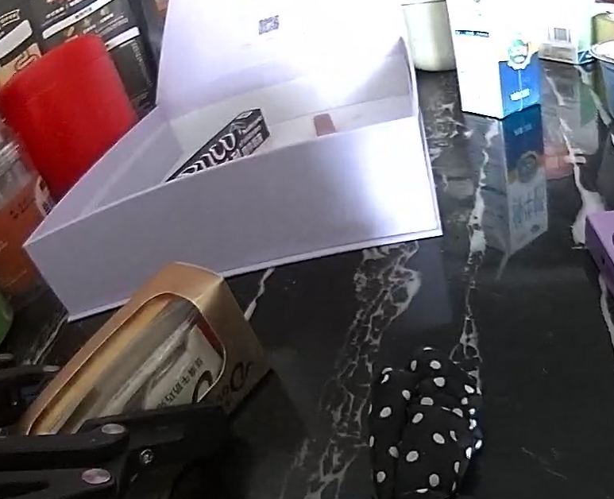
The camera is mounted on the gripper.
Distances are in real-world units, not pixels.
[INFO] point-to-point distance the spot at pixel <203, 125>–the spot at pixel <613, 322>: 38.2 cm.
[INFO] camera depth of the spot at pixel <546, 111>: 31.8 cm.
[INFO] the spot at pixel <291, 360> z distance from camera: 18.5 cm.
[INFO] camera-to-spot at pixel <372, 49> distance: 38.3 cm.
[INFO] extra depth of the spot at pixel <202, 160> over the spot at pixel <613, 322>: 18.7 cm.
[INFO] the spot at pixel <546, 111> ↔ the spot at pixel <291, 360> distance: 26.4 cm.
[INFO] sensor-to-spot at pixel <203, 125> distance: 43.9 cm.
[INFO] the spot at pixel <202, 160> → the spot at pixel <351, 84> length: 14.7 cm.
